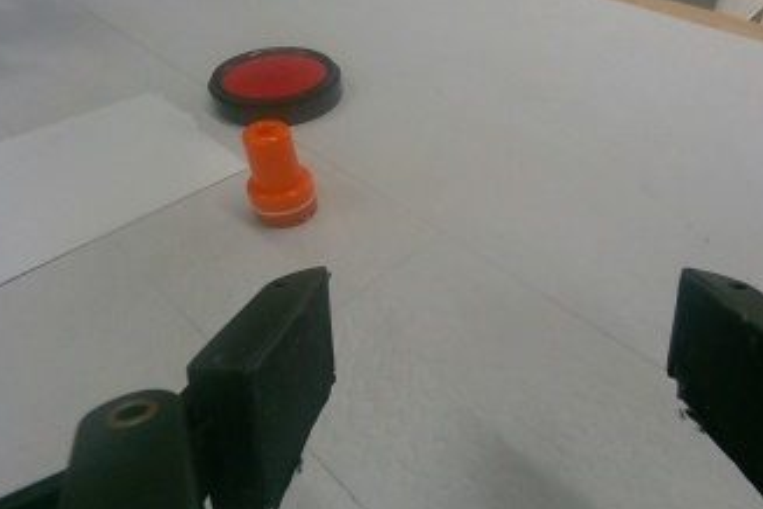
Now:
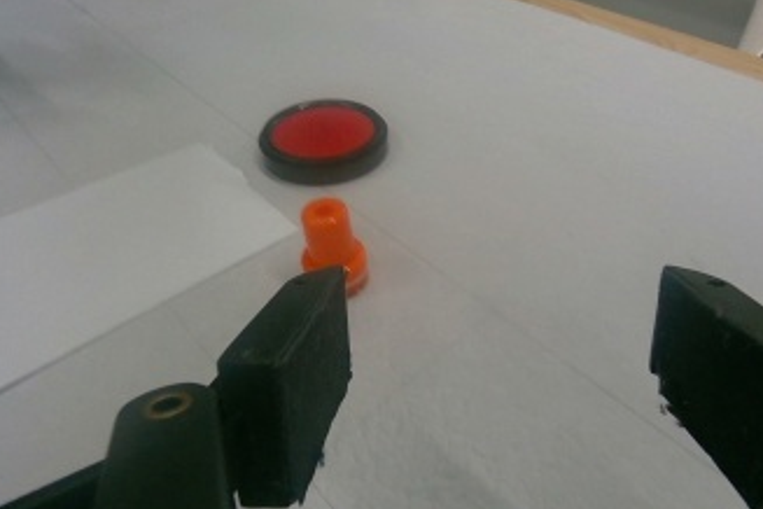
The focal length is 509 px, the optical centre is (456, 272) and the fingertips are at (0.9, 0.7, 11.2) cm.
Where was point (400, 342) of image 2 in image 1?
[347, 262]
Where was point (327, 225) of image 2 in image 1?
[268, 145]
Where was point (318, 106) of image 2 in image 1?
[270, 53]
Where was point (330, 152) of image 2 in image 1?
[280, 93]
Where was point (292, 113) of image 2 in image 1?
[243, 60]
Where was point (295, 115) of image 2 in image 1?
[245, 62]
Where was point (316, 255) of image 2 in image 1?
[259, 180]
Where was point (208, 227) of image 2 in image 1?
[155, 167]
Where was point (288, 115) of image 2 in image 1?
[238, 62]
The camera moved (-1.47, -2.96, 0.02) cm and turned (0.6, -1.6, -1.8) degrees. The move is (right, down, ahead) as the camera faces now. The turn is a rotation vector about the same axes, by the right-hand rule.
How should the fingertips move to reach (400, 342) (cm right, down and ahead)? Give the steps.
Same point in image 1: (347, 262)
Lens distortion: small
With the camera's turn undone = (347, 262) rotated by (-0.6, 1.6, 1.8) degrees = (362, 264)
Shift in y = 264 - 342 = -78 px
Pixels from centre = 264 - 272 = -8 px
Depth = (focal length * move down - pixels from centre * move ahead) / shift = (509 * (-2.96) - (-8) * 0.02) / (-78) = (-1506.64 - (-0.16)) / (-78) = -1506.48 / (-78) = 19.3 cm
Right of the camera = (x - centre x) * depth / focal length = (400 - 456) * 19.3 / 509 = -2.1 cm
Down from the camera = (y - centre y) * depth / focal length = (342 - 272) * 19.3 / 509 = 2.7 cm
From the fingertips = (right, down, depth) - fingertips = (-2.1, 2.7, 19.3) - (0.9, 0.7, 11.2) = (-3.0, 2.0, 8.1) cm
Between the fingers? no
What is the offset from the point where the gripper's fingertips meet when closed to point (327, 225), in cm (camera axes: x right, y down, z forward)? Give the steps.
Same point in image 1: (268, 145)
Lens distortion: small
With the camera's turn undone = (268, 145) rotated by (-0.6, 1.6, 1.8) degrees = (288, 146)
Shift in y = 146 - 225 = -79 px
Pixels from centre = 146 - 272 = -126 px
Depth = (focal length * move down - pixels from centre * move ahead) / shift = (509 * (-2.96) - (-126) * 0.02) / (-79) = (-1506.64 - (-2.52)) / (-79) = -1504.12 / (-79) = 19.0 cm
Right of the camera = (x - centre x) * depth / focal length = (327 - 456) * 19.0 / 509 = -4.8 cm
Down from the camera = (y - centre y) * depth / focal length = (225 - 272) * 19.0 / 509 = -1.8 cm
From the fingertips = (right, down, depth) - fingertips = (-4.8, -1.8, 19.0) - (0.9, 0.7, 11.2) = (-5.7, -2.5, 7.8) cm
Between the fingers? no
